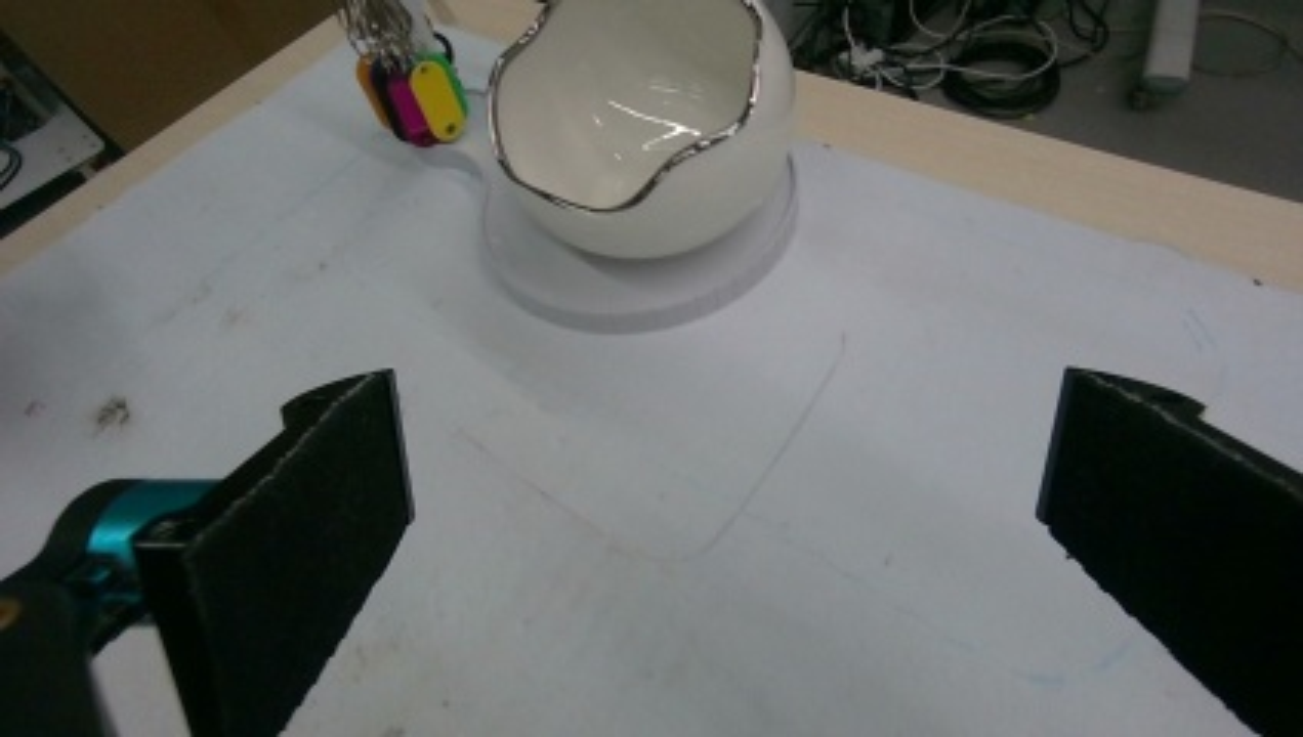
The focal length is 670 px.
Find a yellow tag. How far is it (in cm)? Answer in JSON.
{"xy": [437, 87], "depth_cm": 37.1}
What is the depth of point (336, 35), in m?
0.569
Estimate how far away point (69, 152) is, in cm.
160.6
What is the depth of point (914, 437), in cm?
26.4
